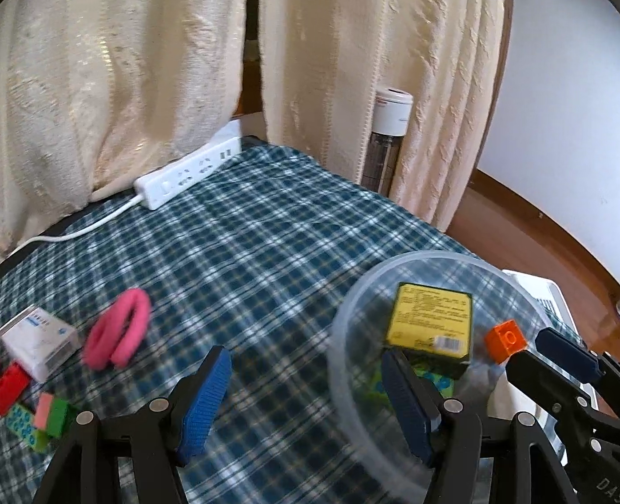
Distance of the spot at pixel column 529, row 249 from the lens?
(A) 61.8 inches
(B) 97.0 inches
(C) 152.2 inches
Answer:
(A) 61.8 inches
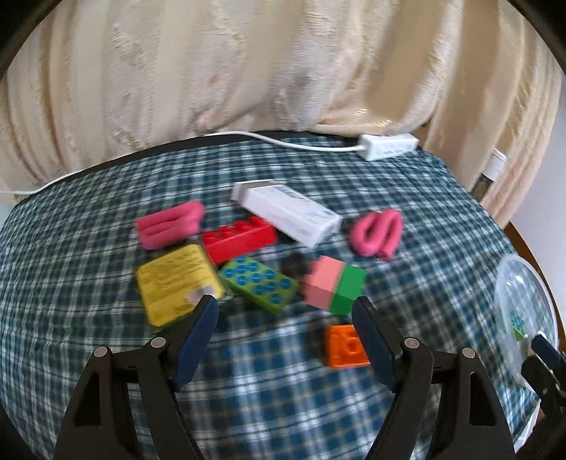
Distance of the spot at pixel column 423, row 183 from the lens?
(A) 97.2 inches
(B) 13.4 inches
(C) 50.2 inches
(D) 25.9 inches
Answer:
(B) 13.4 inches
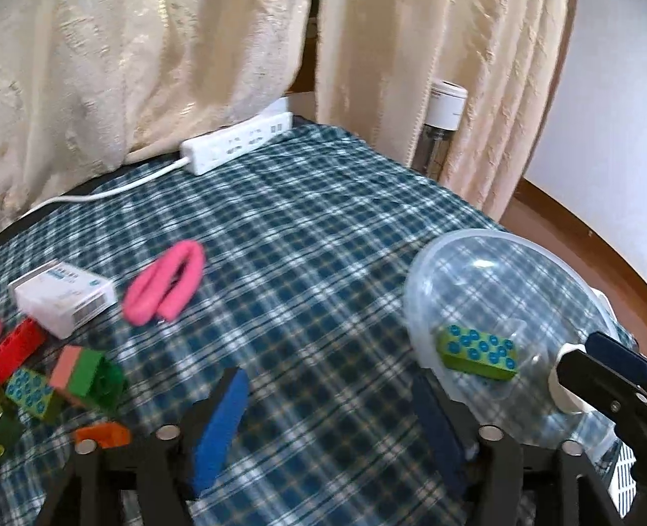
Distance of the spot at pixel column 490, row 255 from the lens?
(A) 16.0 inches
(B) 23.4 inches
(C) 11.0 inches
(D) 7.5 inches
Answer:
(C) 11.0 inches
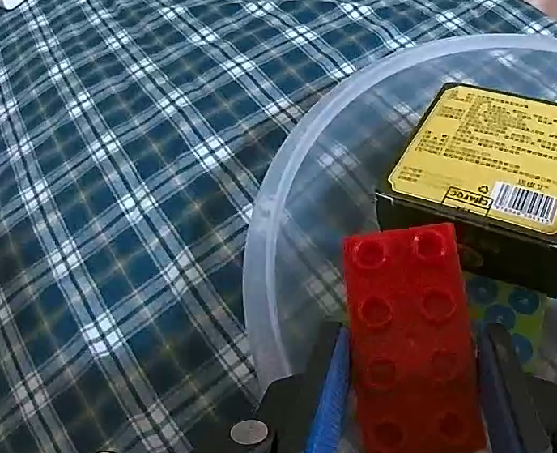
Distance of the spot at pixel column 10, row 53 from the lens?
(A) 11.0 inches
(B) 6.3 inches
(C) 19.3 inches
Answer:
(A) 11.0 inches
